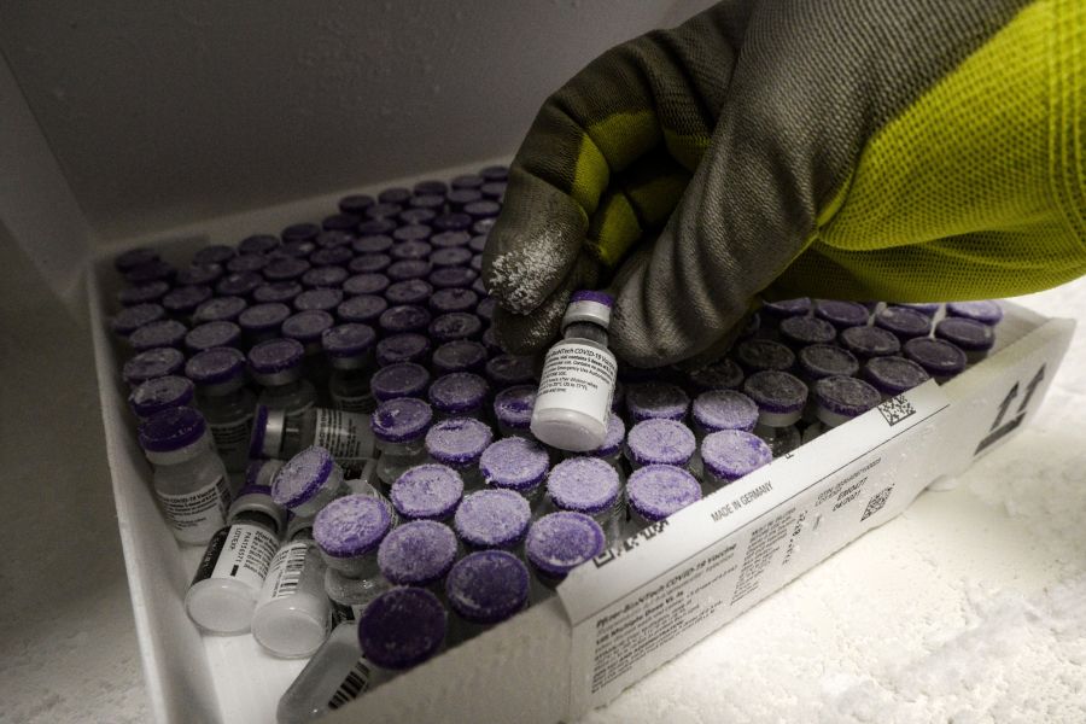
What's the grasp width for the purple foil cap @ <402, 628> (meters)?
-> 0.014 m
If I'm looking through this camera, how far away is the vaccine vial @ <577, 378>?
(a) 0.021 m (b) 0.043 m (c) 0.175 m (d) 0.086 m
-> (c)
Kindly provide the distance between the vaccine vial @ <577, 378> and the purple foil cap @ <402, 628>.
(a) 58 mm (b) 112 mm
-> (a)
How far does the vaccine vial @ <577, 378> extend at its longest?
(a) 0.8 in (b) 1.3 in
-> (b)
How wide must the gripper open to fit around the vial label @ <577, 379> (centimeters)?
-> 1.5 cm
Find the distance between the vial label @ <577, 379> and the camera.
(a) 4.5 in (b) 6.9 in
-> (b)
